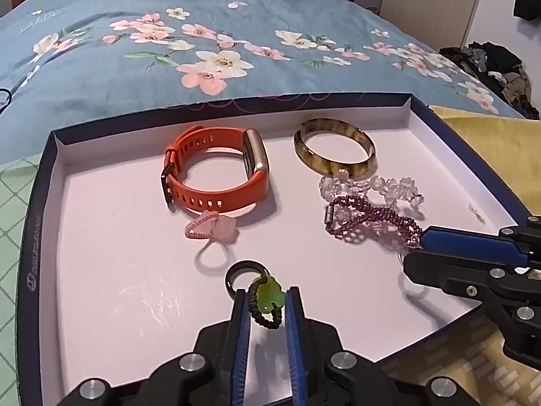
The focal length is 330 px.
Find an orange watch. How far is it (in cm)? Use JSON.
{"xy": [198, 139], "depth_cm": 21.3}
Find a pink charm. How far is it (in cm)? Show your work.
Position in the image: (209, 225)
Endpoints: (188, 223), (235, 227)
Apparent size = √((235 − 188)² + (227 − 223)²) = 47 px
Physical size ≈ 2.6 cm
Distance from the camera = focal length × physical size / apparent size = 330 × 2.6 / 47 = 18.3 cm
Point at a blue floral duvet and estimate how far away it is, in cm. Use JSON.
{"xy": [121, 36], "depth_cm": 48.3}
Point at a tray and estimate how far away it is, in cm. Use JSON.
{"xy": [118, 295], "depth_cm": 14.6}
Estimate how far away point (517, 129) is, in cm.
33.1
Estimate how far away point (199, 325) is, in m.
0.142
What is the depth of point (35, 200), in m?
0.145
